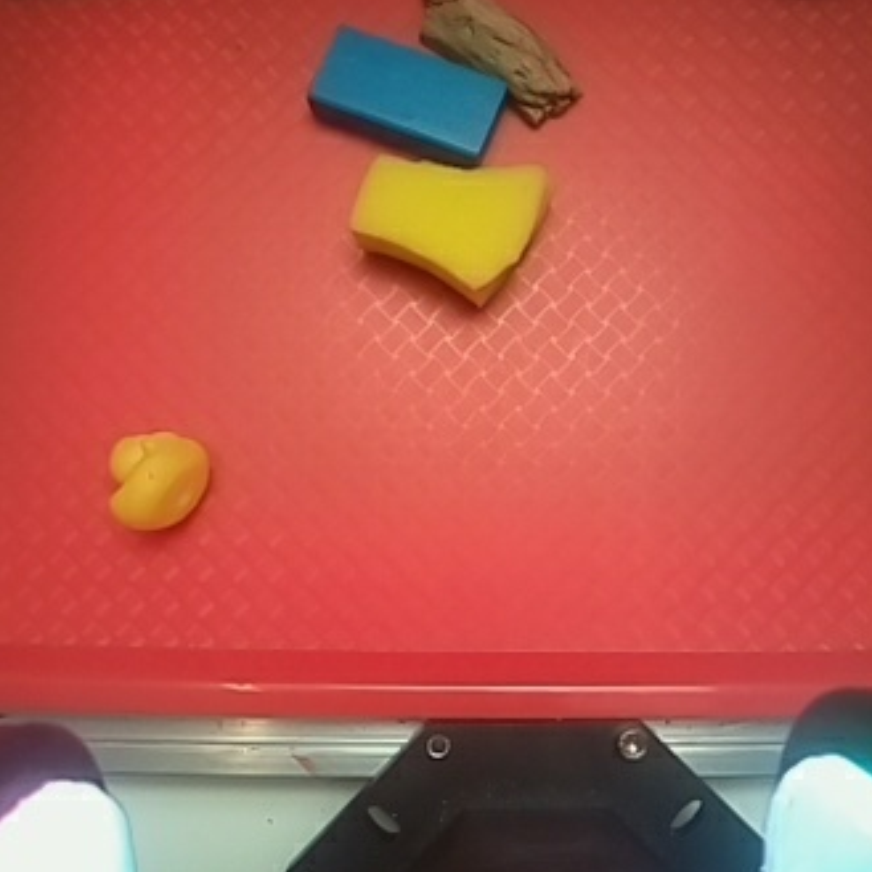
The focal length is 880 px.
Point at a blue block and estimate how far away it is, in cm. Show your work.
Pixel: (406, 96)
Edge pixels: (324, 67), (490, 128)
Span in pixels = sqrt((490 - 324)^2 + (128 - 67)^2) = 177 px
True span: about 5.9 cm
Depth = focal length * true span / span in pixels = 880 * 5.9 / 177 = 29.3 cm
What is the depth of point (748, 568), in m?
0.28
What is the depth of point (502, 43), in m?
0.29
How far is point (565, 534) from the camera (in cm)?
28.5
